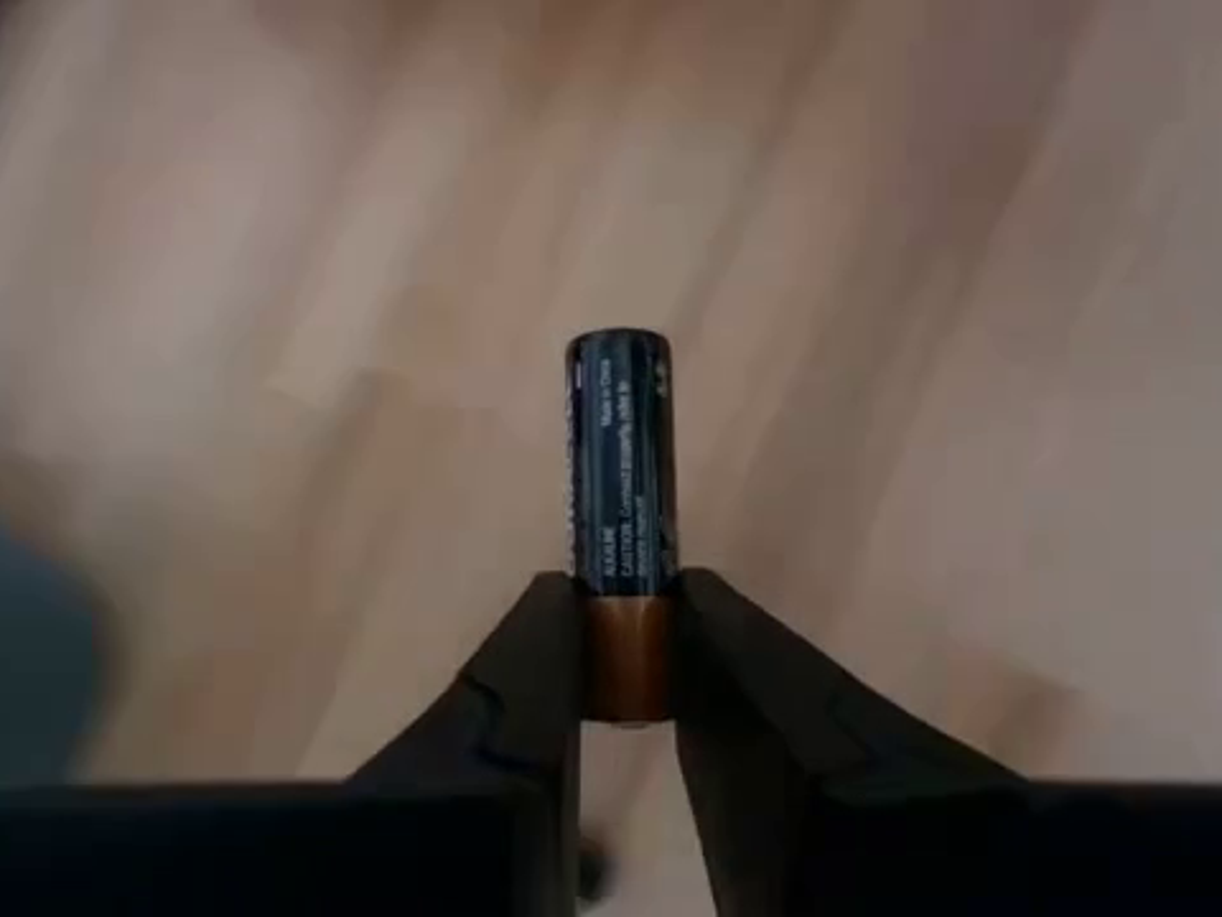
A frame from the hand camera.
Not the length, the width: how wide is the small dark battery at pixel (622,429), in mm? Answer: Roughly 13 mm.
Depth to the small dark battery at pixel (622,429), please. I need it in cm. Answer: 9.9 cm or so.
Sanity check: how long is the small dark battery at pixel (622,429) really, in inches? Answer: I'd say 1.8 in.
